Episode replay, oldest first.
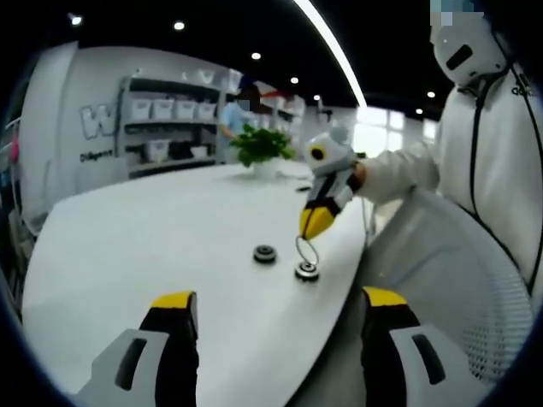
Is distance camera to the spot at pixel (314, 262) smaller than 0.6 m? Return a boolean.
True
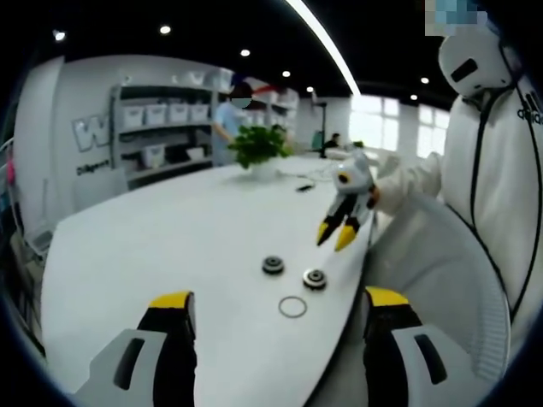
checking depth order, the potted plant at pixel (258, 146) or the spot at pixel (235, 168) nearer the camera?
The potted plant at pixel (258, 146)
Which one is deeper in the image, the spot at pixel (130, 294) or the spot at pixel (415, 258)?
The spot at pixel (130, 294)
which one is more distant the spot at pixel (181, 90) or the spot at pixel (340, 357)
The spot at pixel (181, 90)
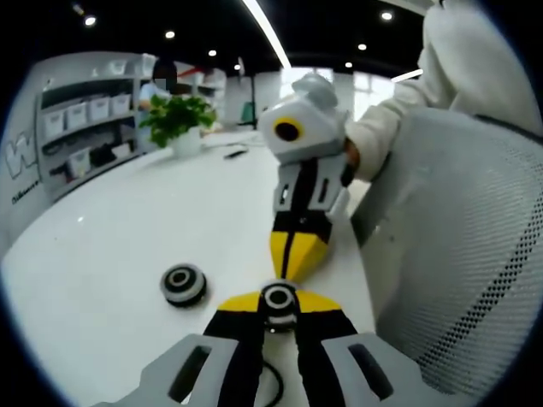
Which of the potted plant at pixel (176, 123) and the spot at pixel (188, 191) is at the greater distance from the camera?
The potted plant at pixel (176, 123)
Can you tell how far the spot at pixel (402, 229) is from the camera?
0.162 m
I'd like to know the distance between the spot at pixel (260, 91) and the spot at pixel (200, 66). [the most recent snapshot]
1.932 m
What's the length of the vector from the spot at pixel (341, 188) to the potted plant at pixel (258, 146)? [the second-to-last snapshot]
0.650 m
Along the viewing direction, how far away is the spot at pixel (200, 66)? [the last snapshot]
3.174 m
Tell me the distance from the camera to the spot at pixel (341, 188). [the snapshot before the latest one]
0.355 m
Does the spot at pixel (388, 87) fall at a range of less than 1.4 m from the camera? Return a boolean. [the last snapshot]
False
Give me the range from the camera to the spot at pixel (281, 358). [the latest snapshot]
0.090 m
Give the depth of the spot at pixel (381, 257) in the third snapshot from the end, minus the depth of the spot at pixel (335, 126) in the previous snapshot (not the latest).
-4.490 m
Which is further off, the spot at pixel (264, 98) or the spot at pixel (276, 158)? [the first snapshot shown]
The spot at pixel (264, 98)
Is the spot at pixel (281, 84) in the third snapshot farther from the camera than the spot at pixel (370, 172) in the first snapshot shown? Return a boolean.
True
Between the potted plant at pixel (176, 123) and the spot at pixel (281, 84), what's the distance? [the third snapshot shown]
4.875 m
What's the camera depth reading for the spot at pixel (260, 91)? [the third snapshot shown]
4.534 m
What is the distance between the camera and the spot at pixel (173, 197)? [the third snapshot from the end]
0.620 m
